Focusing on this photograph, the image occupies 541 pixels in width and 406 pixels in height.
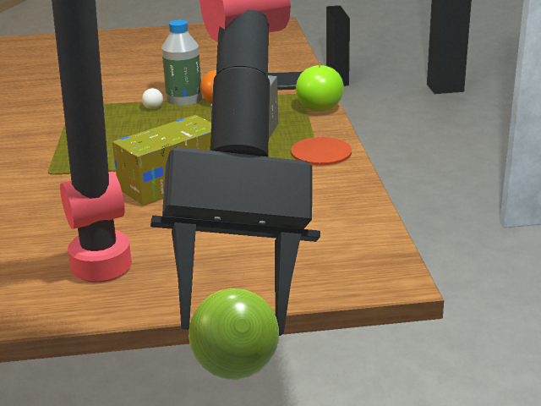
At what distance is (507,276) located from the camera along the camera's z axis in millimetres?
2402

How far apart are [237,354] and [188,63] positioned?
916 mm

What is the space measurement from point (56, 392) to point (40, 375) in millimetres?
84

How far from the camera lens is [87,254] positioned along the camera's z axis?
995 millimetres

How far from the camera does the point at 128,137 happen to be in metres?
1.183

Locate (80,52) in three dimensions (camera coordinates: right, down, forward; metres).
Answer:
(-0.186, -0.148, 0.856)

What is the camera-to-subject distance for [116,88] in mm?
1561

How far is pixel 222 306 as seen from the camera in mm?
606

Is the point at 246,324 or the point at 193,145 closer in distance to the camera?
the point at 246,324

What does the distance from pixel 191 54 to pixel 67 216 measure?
525 mm

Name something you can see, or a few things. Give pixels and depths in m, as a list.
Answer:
- coaster [321,150]: 1.289 m
- bottle [181,66]: 1.442 m

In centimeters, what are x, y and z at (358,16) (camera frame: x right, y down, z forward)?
(46.7, -98.4, 461.7)

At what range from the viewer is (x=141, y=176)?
114.4cm

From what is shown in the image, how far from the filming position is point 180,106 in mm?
1469

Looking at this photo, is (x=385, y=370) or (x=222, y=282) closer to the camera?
(x=222, y=282)

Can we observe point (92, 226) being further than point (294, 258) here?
Yes

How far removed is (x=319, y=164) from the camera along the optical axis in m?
1.256

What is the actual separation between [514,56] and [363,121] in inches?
40.64
